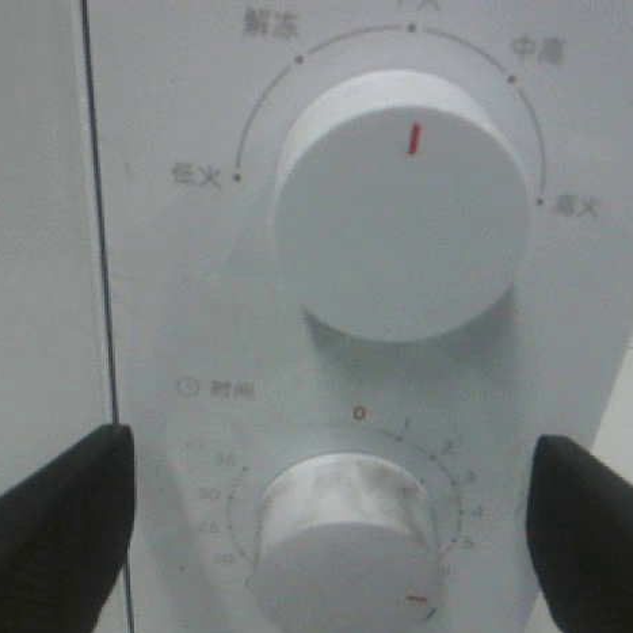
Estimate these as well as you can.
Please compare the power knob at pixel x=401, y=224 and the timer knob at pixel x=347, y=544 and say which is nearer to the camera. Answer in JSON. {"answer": "power knob"}
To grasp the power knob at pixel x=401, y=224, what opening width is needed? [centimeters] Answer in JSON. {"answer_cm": 3.5}
